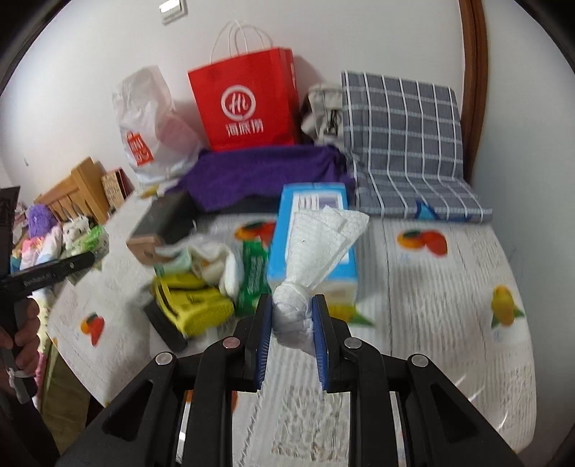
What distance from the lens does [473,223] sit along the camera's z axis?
0.295 meters

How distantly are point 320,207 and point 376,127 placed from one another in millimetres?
233

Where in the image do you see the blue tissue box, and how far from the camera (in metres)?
(313,201), 0.278 metres

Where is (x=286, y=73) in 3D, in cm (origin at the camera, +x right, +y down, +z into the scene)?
(-1.2, -37.5, 38.3)

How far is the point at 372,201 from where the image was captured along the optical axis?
32.2 centimetres

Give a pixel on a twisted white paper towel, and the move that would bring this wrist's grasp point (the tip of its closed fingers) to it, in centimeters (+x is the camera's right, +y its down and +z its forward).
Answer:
(316,252), offset (1.2, -3.2, -1.2)

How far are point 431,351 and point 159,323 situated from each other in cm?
30.0

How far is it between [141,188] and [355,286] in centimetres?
64.8

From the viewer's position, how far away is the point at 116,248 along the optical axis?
0.365m

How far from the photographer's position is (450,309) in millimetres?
210

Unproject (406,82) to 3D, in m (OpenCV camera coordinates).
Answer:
(0.234, -0.331, 0.320)

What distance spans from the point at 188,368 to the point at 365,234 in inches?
11.40

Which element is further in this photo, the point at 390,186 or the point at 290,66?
the point at 290,66

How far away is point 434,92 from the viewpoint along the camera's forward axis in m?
0.311

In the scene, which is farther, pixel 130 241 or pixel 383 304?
pixel 130 241

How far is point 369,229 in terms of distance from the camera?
314mm

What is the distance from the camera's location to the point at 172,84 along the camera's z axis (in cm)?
46.5

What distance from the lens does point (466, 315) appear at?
0.198 metres

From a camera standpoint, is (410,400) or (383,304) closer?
(410,400)
